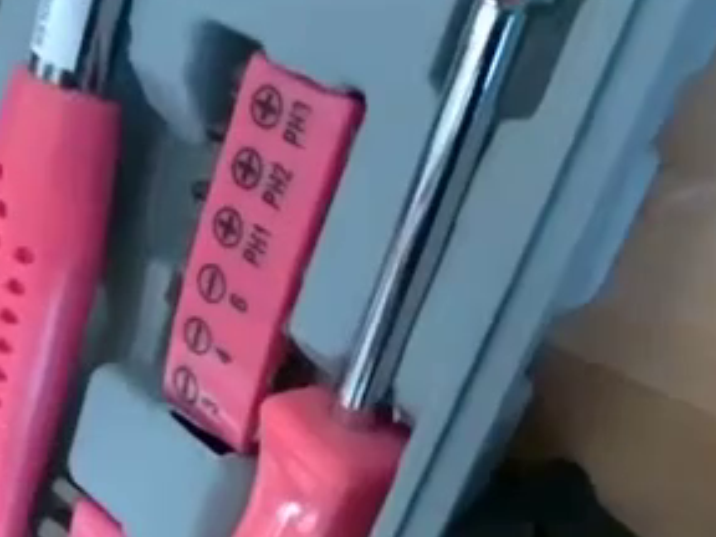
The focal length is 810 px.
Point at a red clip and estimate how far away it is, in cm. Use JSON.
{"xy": [297, 120], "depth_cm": 8.7}
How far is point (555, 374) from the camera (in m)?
0.097
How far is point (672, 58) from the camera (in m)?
0.071
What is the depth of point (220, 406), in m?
0.098
